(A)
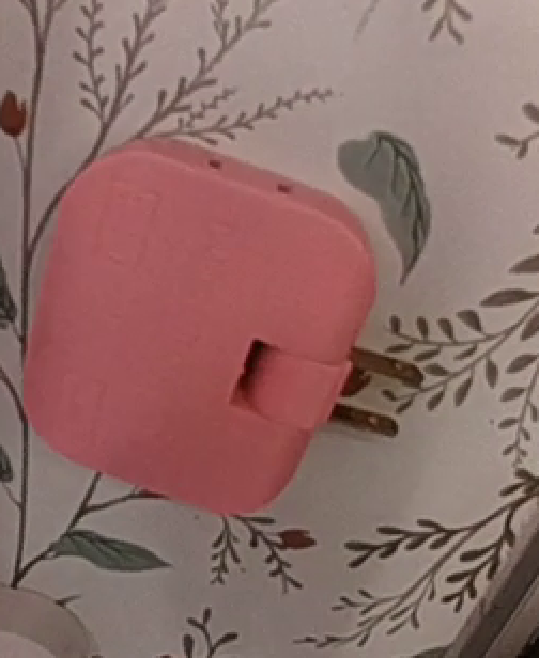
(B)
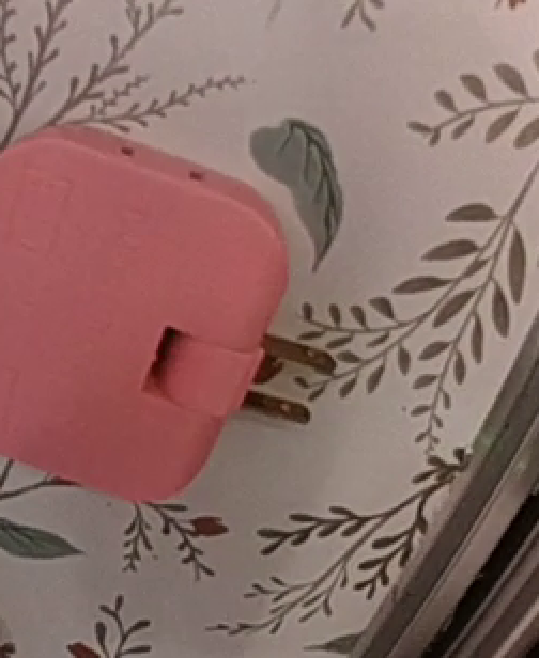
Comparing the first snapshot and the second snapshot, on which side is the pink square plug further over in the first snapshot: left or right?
Right.
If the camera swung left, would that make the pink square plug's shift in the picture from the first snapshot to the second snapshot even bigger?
No.
